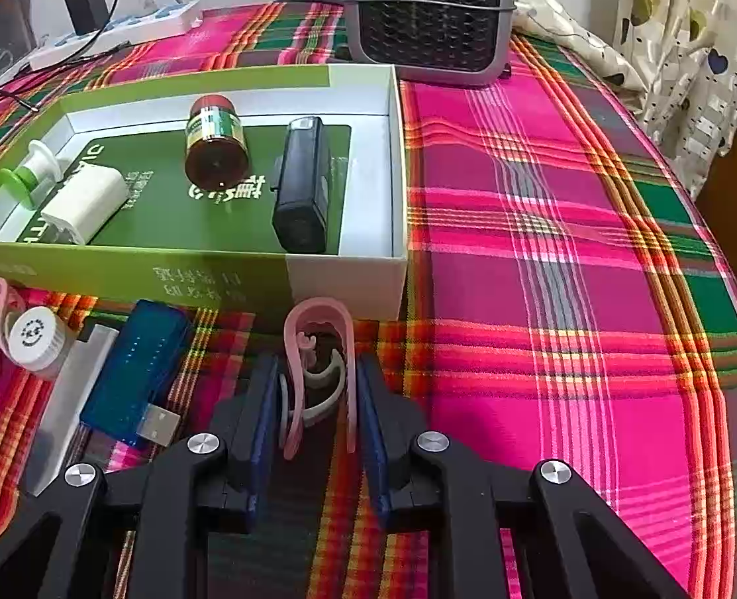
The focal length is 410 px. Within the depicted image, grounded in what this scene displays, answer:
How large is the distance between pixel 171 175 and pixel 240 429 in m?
0.169

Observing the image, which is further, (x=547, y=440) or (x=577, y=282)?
(x=577, y=282)

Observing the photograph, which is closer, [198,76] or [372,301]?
[372,301]

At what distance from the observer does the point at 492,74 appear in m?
0.246

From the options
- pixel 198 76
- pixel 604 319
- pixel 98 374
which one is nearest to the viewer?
pixel 98 374

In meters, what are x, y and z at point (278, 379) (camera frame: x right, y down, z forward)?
(-0.024, 0.022, 0.106)

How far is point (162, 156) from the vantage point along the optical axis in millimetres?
205

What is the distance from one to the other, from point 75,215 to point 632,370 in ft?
0.833

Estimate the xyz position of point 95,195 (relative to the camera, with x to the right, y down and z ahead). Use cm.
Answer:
(-13.1, -4.9, 16.0)

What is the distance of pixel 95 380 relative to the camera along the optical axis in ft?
0.392

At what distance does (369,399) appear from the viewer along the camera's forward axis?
3.75 inches

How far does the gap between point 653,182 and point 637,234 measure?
6.5 centimetres

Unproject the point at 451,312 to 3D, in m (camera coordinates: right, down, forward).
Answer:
(0.031, 0.005, 0.153)

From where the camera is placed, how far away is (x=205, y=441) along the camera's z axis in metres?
0.075

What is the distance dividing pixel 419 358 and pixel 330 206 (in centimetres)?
8.3

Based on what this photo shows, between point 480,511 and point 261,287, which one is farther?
point 261,287

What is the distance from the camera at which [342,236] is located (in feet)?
0.567

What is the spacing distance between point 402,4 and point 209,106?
5.58 inches

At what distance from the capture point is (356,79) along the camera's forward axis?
0.683 feet

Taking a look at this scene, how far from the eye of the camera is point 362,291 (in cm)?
13.4

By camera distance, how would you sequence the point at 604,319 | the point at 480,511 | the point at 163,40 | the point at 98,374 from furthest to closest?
the point at 163,40
the point at 604,319
the point at 98,374
the point at 480,511

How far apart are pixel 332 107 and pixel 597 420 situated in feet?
0.698

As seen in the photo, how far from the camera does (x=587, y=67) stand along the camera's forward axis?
32.4 cm
